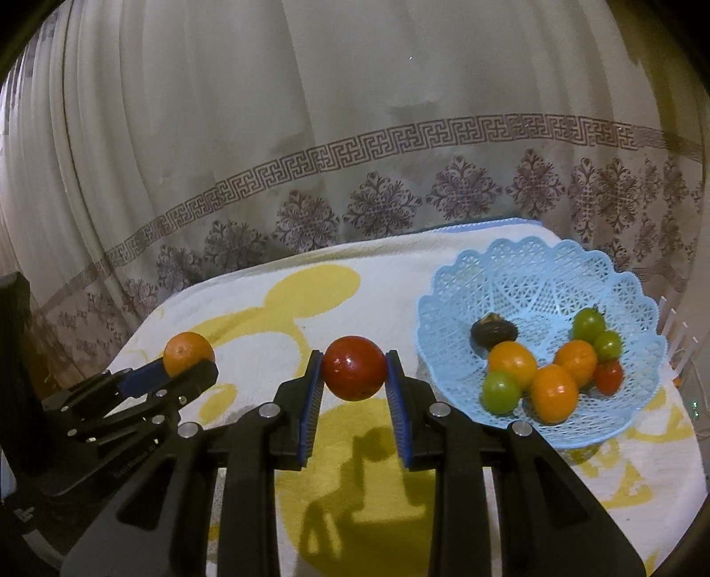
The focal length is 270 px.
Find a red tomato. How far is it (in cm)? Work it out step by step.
Position in the image: (353, 371)
Endpoints: (354, 336), (354, 400)
Apparent span = 400 - 336 = 64 px
True span ≈ 2.8 cm
Distance = focal length · true span / apparent span = 270 · 2.8 / 64 = 11.8 cm
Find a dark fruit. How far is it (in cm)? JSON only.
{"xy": [489, 331], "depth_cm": 19.6}
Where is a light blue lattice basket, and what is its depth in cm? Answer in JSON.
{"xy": [533, 283], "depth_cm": 23.5}
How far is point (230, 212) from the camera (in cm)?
48.1
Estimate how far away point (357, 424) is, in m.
0.202
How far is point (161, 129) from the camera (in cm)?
37.4
